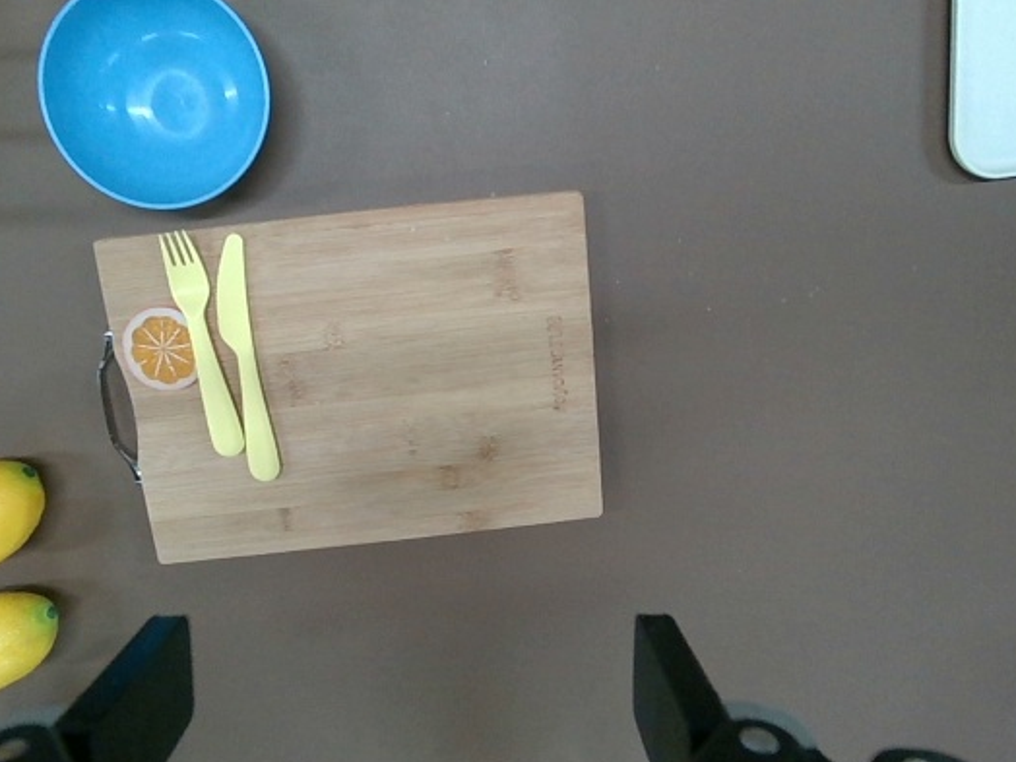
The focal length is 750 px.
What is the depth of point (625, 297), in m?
0.536
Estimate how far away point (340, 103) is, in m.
0.499
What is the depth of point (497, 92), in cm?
50.3
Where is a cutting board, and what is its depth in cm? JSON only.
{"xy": [398, 398], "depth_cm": 52.9}
